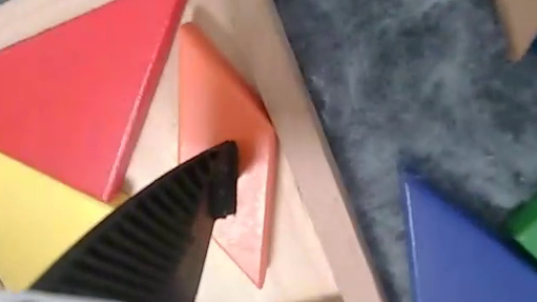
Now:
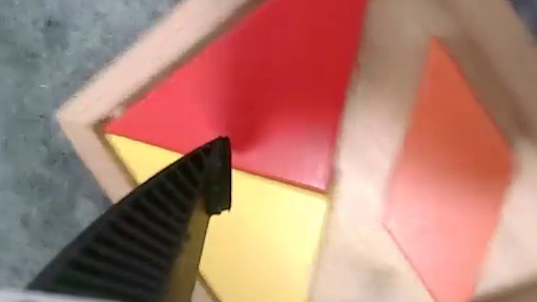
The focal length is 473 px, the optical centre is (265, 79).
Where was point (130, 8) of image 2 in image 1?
out of view
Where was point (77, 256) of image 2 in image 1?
on the gripper
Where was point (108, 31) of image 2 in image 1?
out of view
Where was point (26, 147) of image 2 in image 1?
out of view
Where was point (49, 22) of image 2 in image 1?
out of view
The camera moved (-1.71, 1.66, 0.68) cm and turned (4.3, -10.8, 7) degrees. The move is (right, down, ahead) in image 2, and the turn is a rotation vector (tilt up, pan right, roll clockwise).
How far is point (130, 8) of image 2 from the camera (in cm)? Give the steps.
Same point in image 1: out of view, so can't triangulate
Estimated depth ≈ 14.6 cm
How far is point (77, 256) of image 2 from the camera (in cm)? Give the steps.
Same point in image 1: it moves with the camera, so can't triangulate
Estimated depth ≈ 8.2 cm
